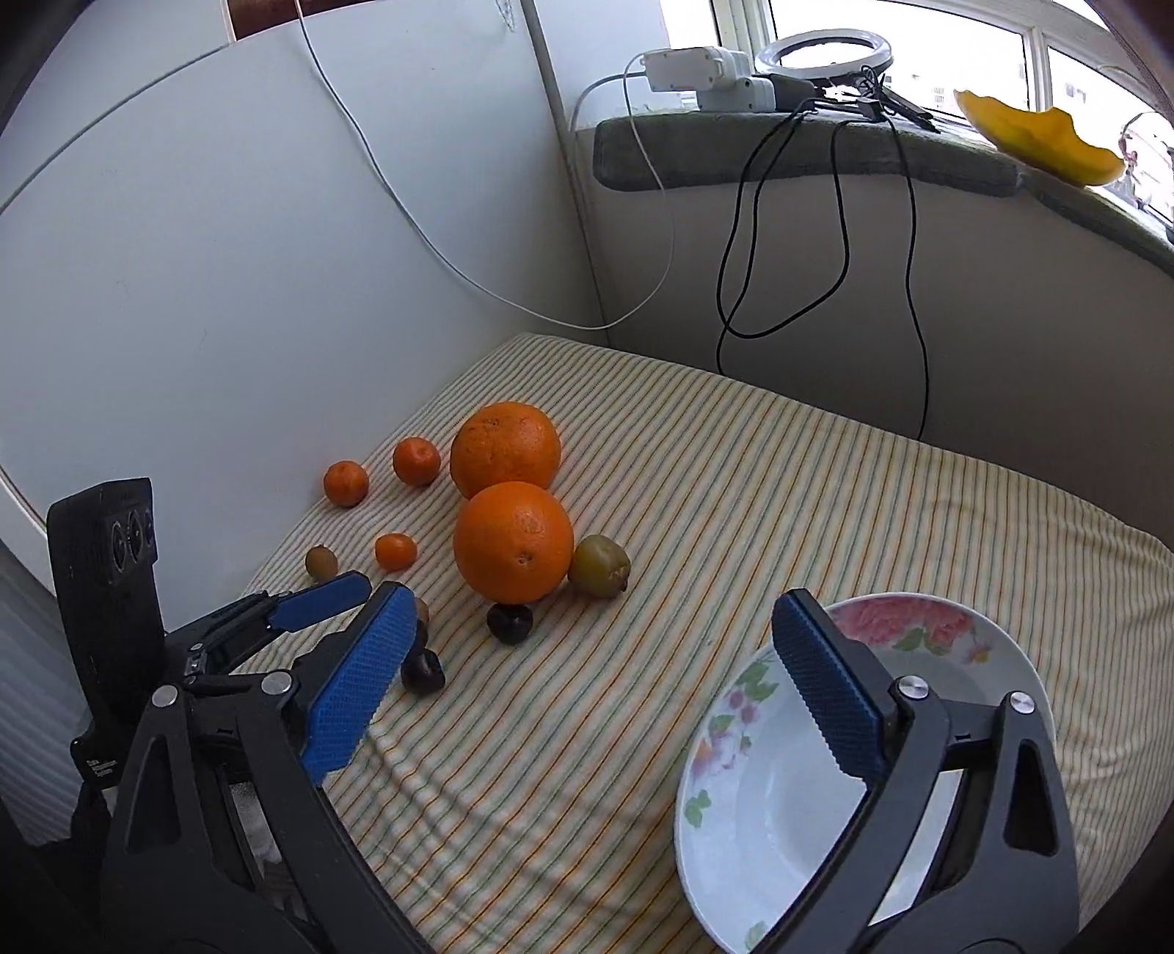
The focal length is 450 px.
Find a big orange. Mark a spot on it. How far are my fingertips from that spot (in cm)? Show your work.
Where the fingertips would meet: at (594, 588), depth ~ 12.9 cm
Big orange: at (515, 534), depth ~ 20.7 cm
Forward = object depth - fingertip depth = 20.7 - 12.9 = 7.8 cm
Right of the fingertips ~ -3.6 cm
Down from the fingertips ~ -0.3 cm
Straight-line distance = sqrt(forward**2 + right**2 + down**2) = sqrt(7.8**2 + (-3.6)**2 + (-0.3)**2) = 8.6 cm
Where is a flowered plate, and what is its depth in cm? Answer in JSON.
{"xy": [764, 800], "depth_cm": 13.8}
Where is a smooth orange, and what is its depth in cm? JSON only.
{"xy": [413, 459], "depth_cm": 31.8}
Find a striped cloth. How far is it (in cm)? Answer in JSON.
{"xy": [507, 806], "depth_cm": 16.3}
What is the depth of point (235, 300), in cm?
23.9
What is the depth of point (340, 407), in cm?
34.5
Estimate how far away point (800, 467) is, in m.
0.267
